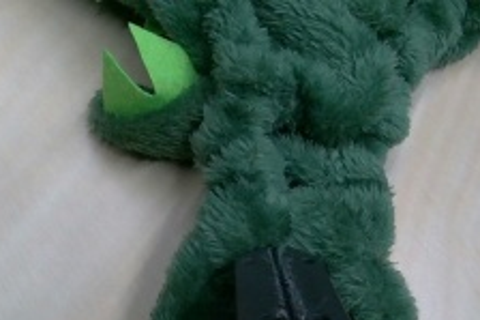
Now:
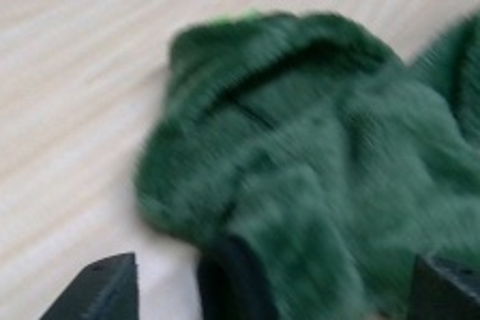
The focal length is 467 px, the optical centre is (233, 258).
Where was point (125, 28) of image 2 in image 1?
out of view
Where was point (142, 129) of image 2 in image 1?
out of view
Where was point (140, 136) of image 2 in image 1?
out of view
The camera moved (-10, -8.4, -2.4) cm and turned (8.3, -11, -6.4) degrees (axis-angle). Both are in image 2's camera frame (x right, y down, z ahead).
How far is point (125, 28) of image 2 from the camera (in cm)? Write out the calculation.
Match in image 1: out of view, so can't triangulate
Depth ≈ 25.9 cm
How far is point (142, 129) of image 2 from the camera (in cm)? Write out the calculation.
Match in image 1: out of view, so can't triangulate
Depth ≈ 22.0 cm
